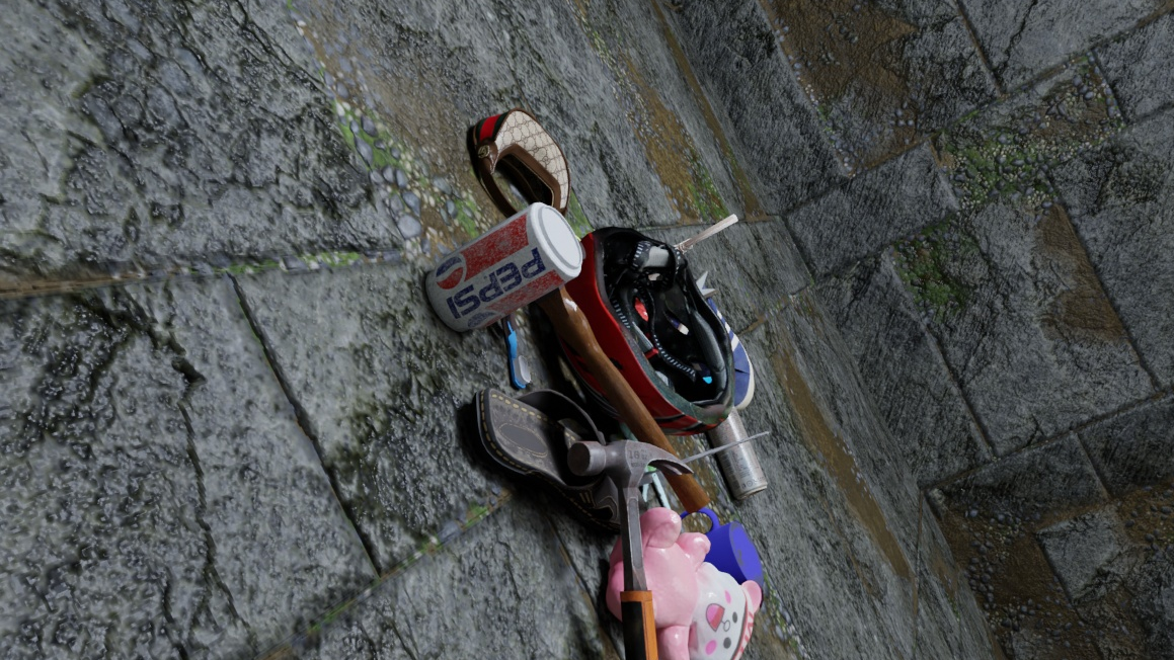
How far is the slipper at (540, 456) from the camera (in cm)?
90.3
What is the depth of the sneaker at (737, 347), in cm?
142.8
